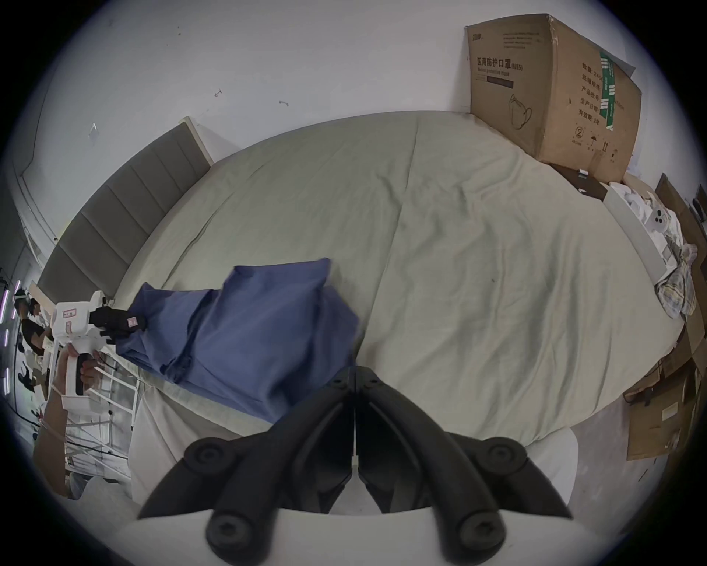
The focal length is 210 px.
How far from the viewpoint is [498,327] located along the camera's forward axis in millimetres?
186

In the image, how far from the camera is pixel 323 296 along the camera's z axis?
0.760 ft

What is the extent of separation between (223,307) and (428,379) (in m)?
0.266

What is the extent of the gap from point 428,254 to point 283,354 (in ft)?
0.677

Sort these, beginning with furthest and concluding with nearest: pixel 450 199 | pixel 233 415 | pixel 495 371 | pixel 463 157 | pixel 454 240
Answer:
pixel 463 157 > pixel 450 199 > pixel 454 240 > pixel 233 415 > pixel 495 371

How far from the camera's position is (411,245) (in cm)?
26.7

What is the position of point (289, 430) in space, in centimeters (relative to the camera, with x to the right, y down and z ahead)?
(-2.1, 4.8, 5.5)

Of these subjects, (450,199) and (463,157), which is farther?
(463,157)

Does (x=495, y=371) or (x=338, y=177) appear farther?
(x=338, y=177)

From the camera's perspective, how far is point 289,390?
186 millimetres

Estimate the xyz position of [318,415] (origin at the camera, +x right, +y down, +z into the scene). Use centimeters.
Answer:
(-1.3, 4.7, 6.5)

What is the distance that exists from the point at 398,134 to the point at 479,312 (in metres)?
0.590

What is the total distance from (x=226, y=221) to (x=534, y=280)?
58.8 centimetres

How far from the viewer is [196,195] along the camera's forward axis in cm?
64.8

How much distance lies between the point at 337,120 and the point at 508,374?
3.581 feet

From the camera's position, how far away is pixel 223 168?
2.515 ft

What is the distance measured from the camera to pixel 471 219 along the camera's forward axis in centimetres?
27.6

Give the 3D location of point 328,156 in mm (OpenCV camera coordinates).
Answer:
(-69, -348, 504)

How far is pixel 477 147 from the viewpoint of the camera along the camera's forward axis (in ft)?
1.401

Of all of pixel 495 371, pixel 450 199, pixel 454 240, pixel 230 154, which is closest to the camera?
pixel 495 371

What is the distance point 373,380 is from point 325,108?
1.144m

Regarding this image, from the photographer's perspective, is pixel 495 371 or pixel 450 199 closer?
pixel 495 371

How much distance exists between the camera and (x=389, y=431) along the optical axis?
0.062 meters
